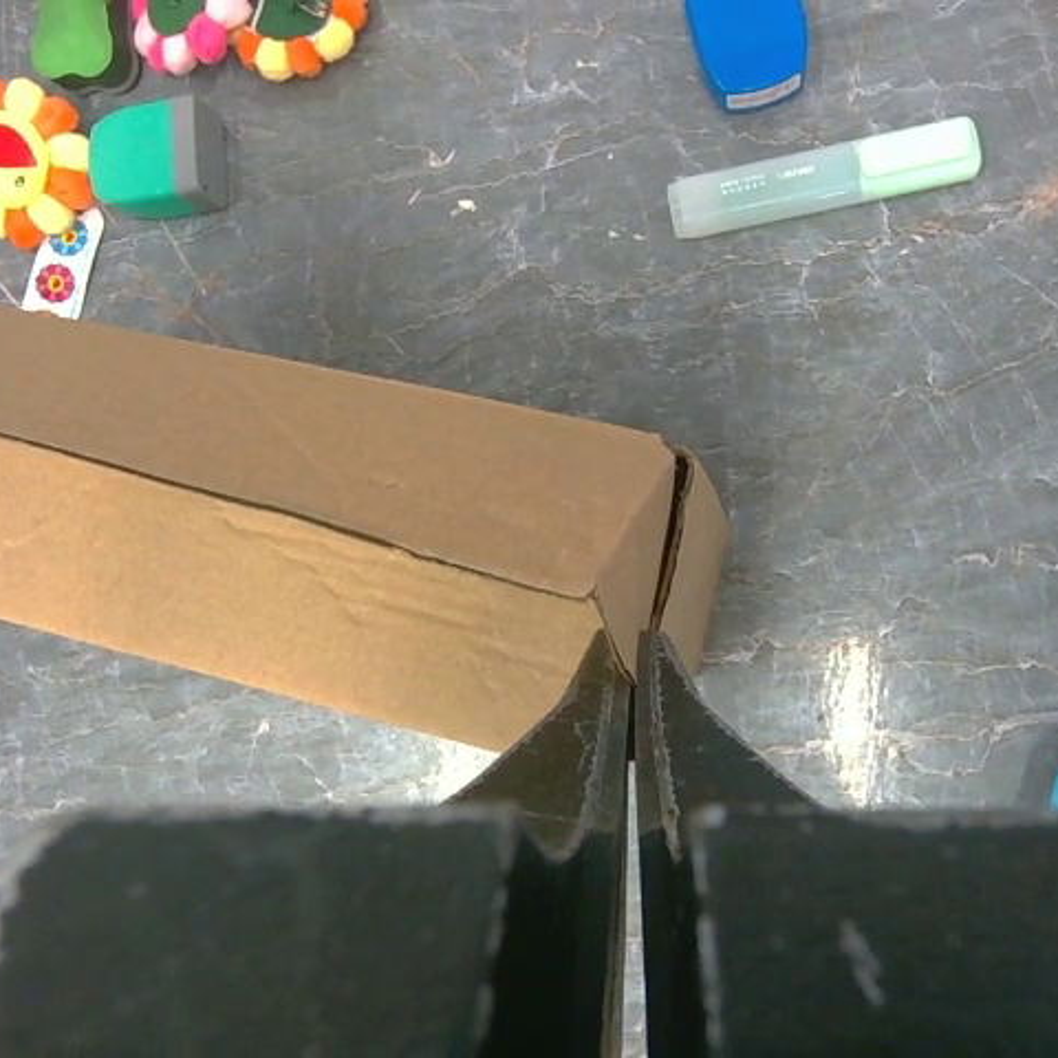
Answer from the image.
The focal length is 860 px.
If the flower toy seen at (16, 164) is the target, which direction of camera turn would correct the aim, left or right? left
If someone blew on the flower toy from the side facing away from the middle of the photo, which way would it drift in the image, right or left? right
